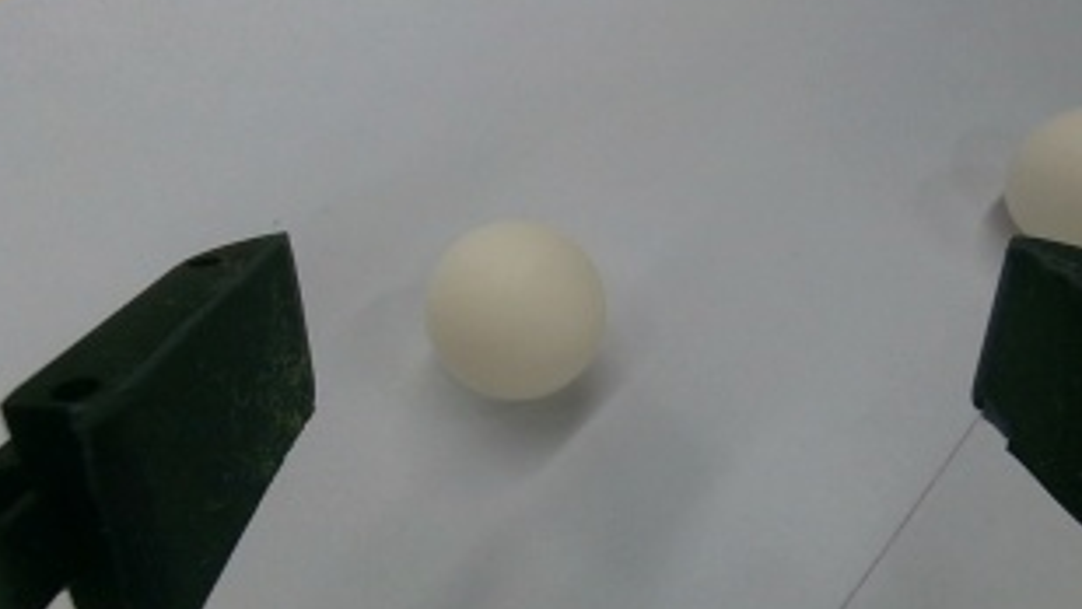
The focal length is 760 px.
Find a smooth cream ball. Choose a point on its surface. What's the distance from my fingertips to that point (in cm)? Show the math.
Where the fingertips would meet: pixel (628, 303), depth ≈ 10.8 cm
Smooth cream ball: pixel (516, 306), depth ≈ 15.3 cm
Forward = object depth - fingertip depth = 15.3 - 10.8 = 4.5 cm
Right of the fingertips ≈ -2.0 cm
Down from the fingertips ≈ -0.1 cm
Distance = √(forward² + right² + down²) = √(4.5² + (-2.0)² + (-0.1)²) = 4.9 cm
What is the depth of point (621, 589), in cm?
15.9
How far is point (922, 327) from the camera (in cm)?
20.2
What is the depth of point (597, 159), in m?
0.224
